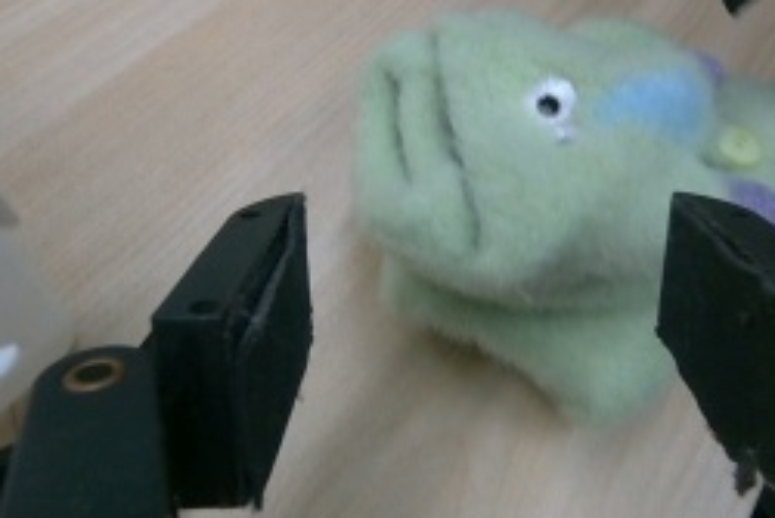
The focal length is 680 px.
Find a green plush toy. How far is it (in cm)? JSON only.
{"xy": [537, 128], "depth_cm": 13.1}
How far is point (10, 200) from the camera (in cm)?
15.7
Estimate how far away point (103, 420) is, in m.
0.06
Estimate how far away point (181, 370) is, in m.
0.07
